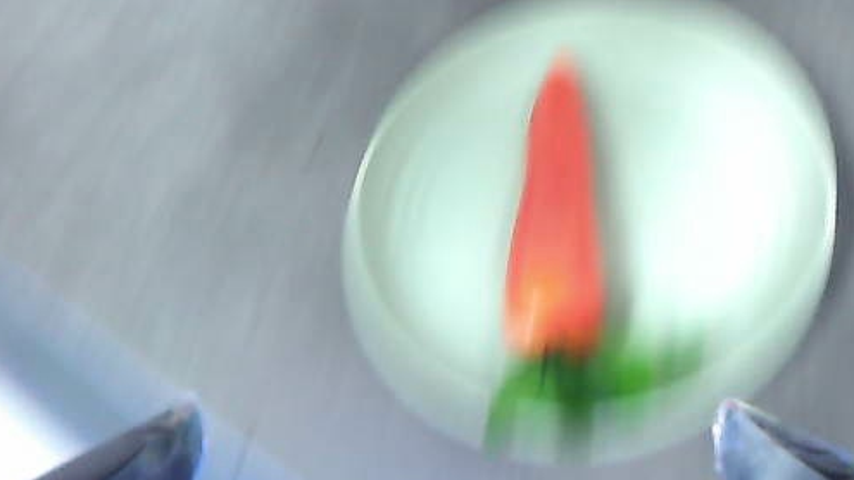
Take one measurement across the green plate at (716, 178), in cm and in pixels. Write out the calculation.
Real span ~ 20.1 cm
Edge pixels: (354, 187), (829, 248)
Span in the image = sqrt((829 - 354)**2 + (248 - 187)**2) = 479 px
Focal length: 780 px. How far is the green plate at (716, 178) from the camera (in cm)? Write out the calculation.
Depth = focal length * real span / span in the image = 780 * 20.1 / 479 = 32.7 cm
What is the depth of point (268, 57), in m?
0.42
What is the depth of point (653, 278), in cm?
32.2
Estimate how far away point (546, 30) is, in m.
0.37
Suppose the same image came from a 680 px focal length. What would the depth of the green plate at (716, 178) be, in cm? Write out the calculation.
Depth = focal length * real span / span in the image = 680 * 20.1 / 479 = 28.5 cm
